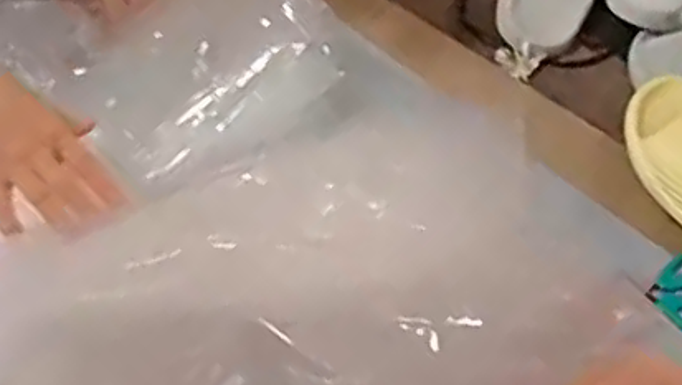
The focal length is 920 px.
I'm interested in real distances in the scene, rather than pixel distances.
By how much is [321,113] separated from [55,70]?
31.0 cm

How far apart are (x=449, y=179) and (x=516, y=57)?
0.20 m

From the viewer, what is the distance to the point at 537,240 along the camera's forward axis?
0.79 metres

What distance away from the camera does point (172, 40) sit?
3.081ft

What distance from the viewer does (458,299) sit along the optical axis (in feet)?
2.57

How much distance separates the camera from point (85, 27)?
103.1 cm

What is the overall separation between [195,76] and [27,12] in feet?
0.69

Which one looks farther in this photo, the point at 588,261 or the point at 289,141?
the point at 289,141

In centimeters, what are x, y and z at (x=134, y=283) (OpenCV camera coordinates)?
(-7.3, 3.2, 34.8)

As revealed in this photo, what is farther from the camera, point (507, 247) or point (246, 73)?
point (246, 73)

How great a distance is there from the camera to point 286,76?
0.88 metres

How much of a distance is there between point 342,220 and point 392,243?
51 mm

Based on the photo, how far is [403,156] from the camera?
841mm

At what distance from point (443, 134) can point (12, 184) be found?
1.176 feet

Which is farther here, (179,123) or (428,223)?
(179,123)

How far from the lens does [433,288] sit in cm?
79.0

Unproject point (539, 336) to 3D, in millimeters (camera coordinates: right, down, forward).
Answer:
(167, 122, 769)

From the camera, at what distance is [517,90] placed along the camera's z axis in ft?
2.99

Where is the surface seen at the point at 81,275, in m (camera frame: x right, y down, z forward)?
(-0.089, 0.029, 0.341)

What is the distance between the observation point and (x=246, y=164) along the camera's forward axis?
2.831 ft

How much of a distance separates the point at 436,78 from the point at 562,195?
0.700 feet
